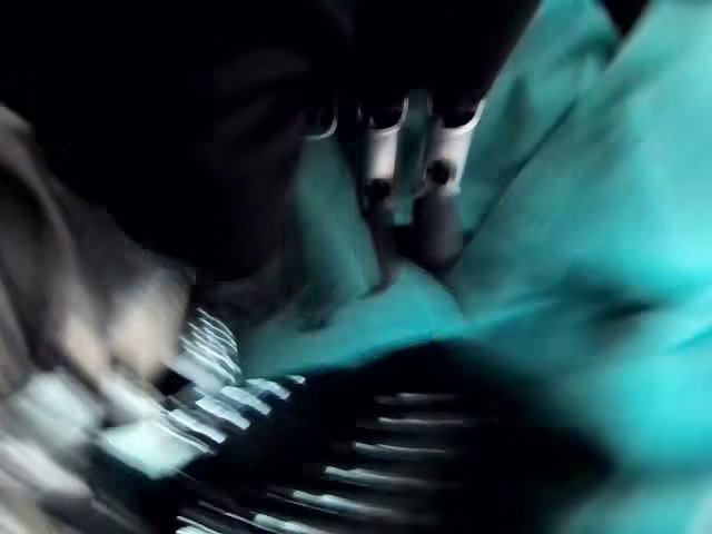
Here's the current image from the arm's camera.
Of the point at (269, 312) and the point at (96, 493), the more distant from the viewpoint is the point at (96, 493).
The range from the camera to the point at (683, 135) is 3.2 inches.
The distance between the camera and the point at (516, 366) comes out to 3.8 inches.
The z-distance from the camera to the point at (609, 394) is 3.3 inches.
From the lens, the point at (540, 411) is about 3.5 inches away.
